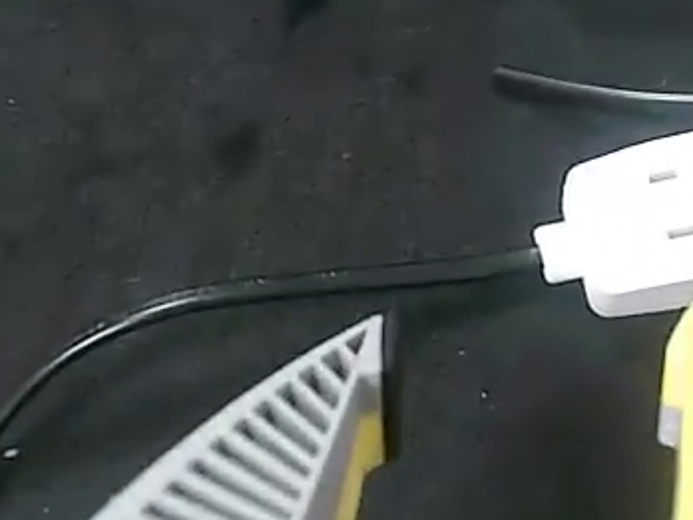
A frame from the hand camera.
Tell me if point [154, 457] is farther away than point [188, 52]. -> nope
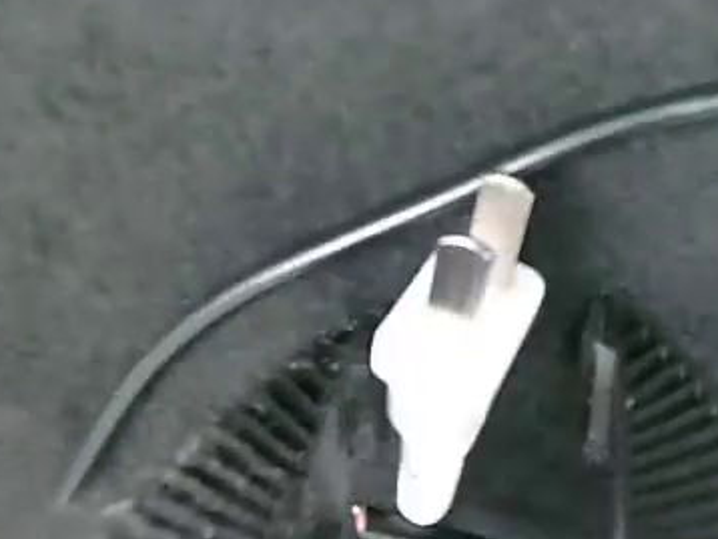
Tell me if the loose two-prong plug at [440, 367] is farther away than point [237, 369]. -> nope
